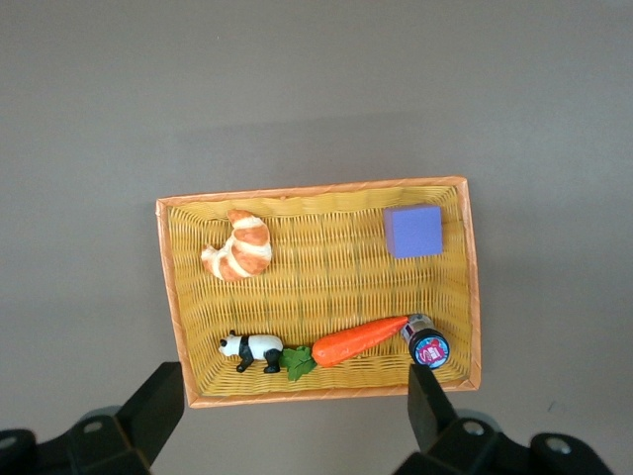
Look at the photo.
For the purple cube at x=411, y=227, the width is 7 cm.
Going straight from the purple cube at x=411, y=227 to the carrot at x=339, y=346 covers 19 cm.
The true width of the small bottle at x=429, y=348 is 4 cm.
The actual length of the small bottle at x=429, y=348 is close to 7 cm.
